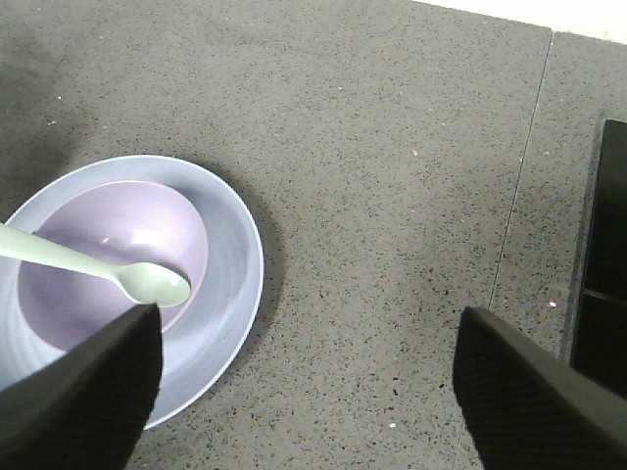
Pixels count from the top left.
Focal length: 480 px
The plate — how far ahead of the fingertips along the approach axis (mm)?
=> Along the gripper's pointing direction, the plate lies ahead of the fingertips by 211 millimetres.
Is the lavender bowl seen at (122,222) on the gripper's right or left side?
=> Relative to the gripper, the lavender bowl seen at (122,222) is on the left.
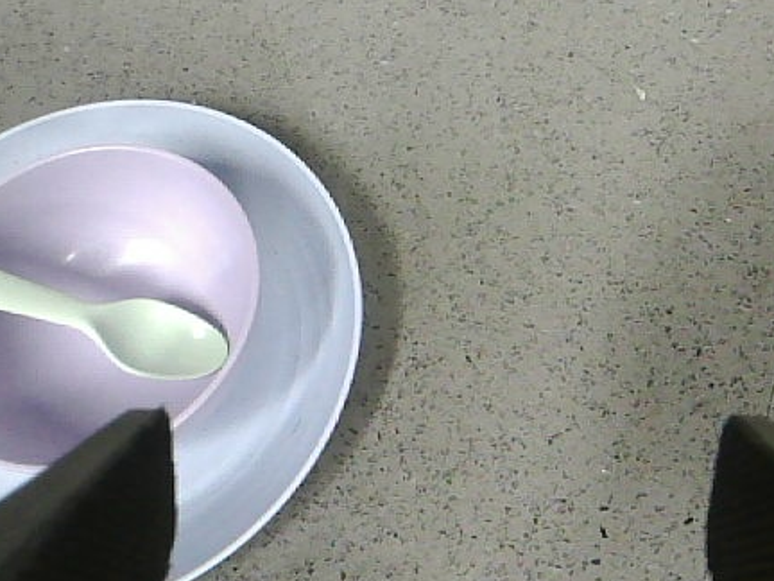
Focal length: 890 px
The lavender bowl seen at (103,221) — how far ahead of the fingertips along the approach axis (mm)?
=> Along the gripper's pointing direction, the lavender bowl seen at (103,221) lies ahead of the fingertips by 280 millimetres.
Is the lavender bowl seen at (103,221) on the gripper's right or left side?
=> Relative to the gripper, the lavender bowl seen at (103,221) is on the left.
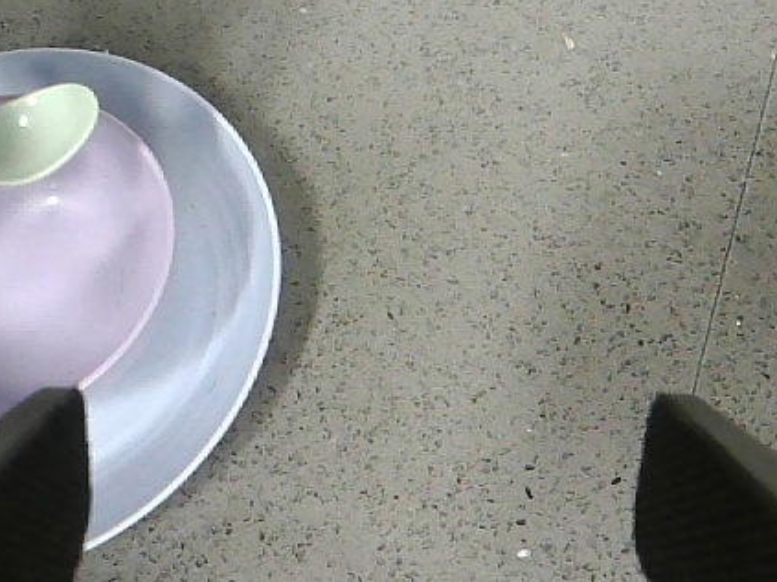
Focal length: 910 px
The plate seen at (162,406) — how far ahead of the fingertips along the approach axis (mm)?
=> Along the gripper's pointing direction, the plate seen at (162,406) lies ahead of the fingertips by 216 millimetres.
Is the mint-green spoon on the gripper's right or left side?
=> Relative to the gripper, the mint-green spoon is on the left.
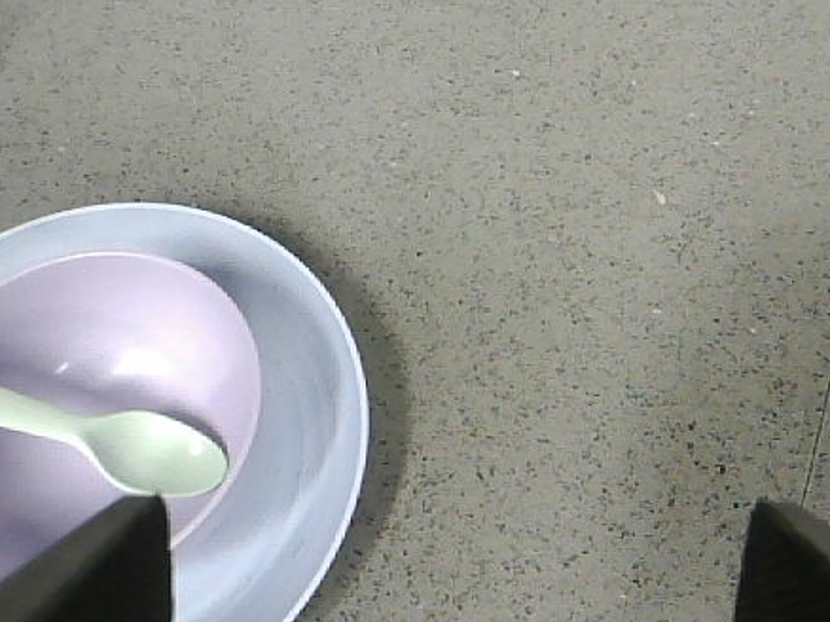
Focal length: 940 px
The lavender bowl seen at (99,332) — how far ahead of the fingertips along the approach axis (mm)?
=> Along the gripper's pointing direction, the lavender bowl seen at (99,332) lies ahead of the fingertips by 279 millimetres.
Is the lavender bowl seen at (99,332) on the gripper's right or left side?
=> Relative to the gripper, the lavender bowl seen at (99,332) is on the left.
